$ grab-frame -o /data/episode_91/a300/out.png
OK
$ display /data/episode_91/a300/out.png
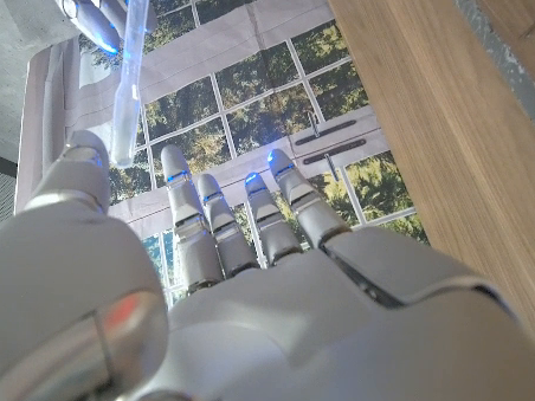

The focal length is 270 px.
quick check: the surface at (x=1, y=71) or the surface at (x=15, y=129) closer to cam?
the surface at (x=1, y=71)
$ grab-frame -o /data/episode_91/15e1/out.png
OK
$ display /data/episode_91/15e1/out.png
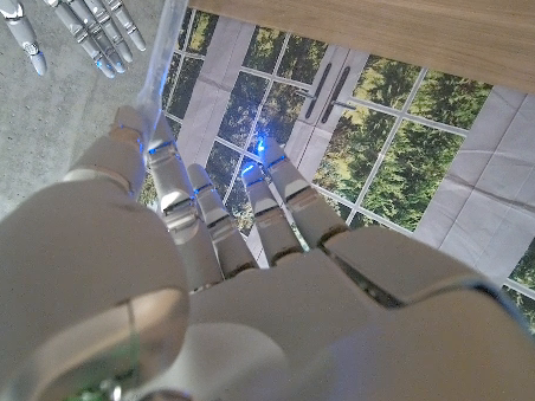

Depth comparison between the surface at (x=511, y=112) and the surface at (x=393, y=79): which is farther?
the surface at (x=393, y=79)
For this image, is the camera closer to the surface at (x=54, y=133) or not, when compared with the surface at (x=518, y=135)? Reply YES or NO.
NO
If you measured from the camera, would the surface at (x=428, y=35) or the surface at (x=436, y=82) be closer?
the surface at (x=428, y=35)
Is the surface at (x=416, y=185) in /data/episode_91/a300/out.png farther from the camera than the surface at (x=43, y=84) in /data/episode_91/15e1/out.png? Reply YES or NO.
NO
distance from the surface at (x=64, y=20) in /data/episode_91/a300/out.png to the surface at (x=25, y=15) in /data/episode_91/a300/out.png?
roughly 10.2 cm
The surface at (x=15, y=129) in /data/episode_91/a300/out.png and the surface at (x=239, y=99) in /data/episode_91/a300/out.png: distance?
roughly 115.3 cm
